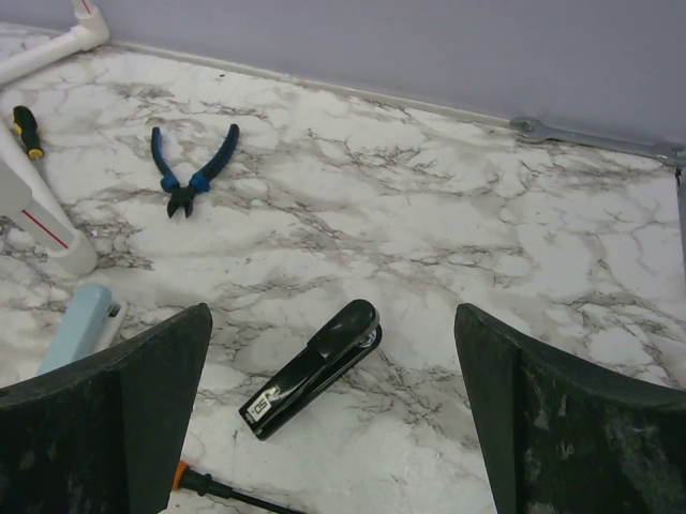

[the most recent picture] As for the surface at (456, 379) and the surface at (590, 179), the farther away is the surface at (590, 179).
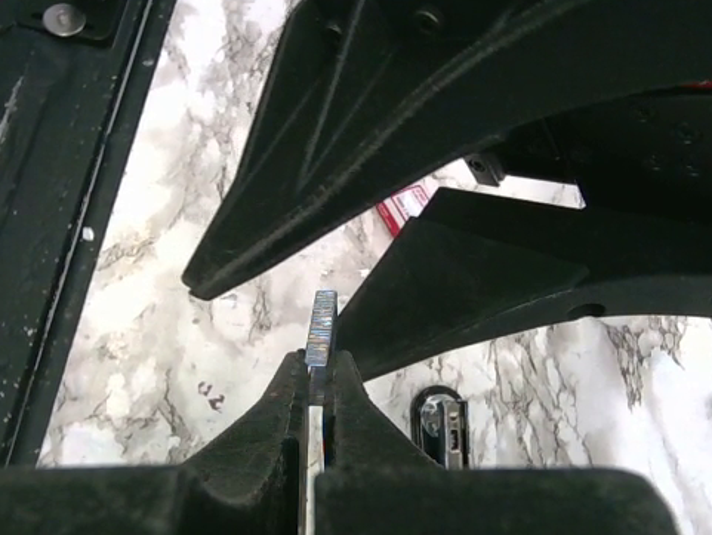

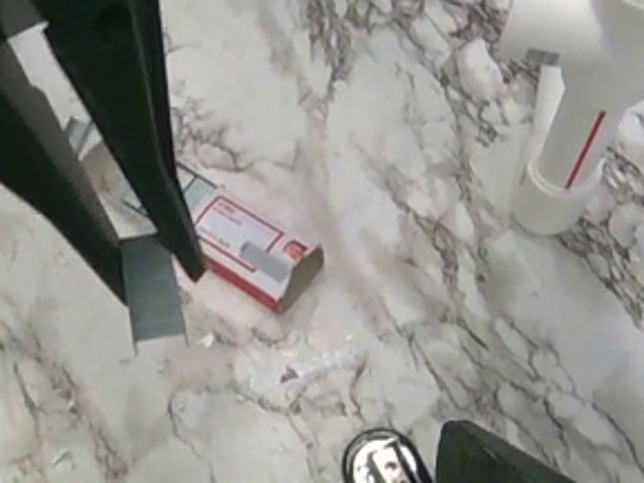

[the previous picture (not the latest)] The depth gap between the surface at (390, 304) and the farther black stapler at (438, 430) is eighteen centimetres.
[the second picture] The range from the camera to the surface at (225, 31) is forty-seven centimetres.
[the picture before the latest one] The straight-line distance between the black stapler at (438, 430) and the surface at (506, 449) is six centimetres.
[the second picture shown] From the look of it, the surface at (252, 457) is eight centimetres from the camera.
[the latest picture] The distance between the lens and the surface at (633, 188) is forty-eight centimetres.
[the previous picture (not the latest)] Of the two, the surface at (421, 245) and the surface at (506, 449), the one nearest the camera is the surface at (421, 245).
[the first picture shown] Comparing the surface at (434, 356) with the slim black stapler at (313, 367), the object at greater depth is the surface at (434, 356).
